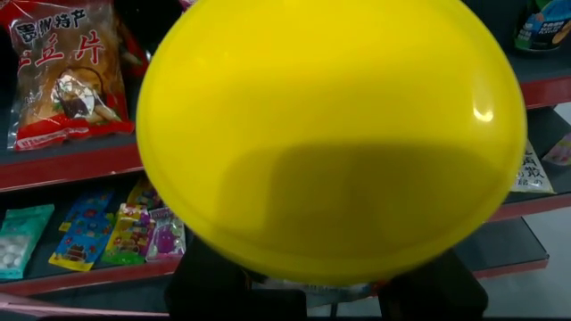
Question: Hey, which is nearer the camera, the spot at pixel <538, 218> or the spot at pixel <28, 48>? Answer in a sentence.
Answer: The spot at pixel <538, 218> and the spot at pixel <28, 48> differ in depth, and the closer of them is the spot at pixel <28, 48>.

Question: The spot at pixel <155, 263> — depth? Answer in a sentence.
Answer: Relative to the camera, the spot at pixel <155, 263> sits at a depth of 28.0 inches.

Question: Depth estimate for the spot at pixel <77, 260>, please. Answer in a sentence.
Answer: The spot at pixel <77, 260> sits 28.5 inches from the camera.

